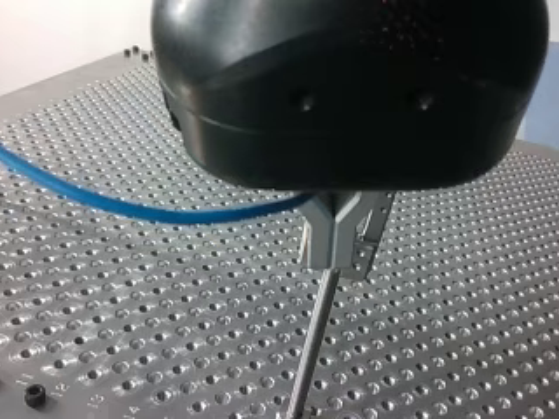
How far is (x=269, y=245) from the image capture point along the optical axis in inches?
17.08

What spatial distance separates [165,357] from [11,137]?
329mm

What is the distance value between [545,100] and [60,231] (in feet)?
3.37

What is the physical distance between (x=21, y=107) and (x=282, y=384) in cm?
46.1

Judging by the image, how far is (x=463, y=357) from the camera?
35.2 centimetres

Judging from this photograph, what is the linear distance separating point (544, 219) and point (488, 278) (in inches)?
6.91

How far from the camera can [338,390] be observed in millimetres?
307

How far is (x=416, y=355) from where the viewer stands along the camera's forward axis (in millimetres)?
345

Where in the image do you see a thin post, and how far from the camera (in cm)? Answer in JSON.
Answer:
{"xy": [313, 341], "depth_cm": 25.3}

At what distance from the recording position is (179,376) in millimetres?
298

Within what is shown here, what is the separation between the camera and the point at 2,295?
0.33 m

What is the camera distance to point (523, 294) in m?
0.43

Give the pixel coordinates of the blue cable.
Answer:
[88, 199]

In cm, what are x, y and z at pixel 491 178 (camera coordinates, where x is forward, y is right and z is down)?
(65.1, 26.1, -3.7)

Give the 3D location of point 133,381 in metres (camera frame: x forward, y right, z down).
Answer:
(0.289, -0.079, 0.094)

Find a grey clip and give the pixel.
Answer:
(346, 231)

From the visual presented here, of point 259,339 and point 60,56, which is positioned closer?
point 259,339

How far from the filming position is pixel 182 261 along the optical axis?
0.40 m

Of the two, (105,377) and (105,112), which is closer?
(105,377)

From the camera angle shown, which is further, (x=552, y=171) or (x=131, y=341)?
(x=552, y=171)
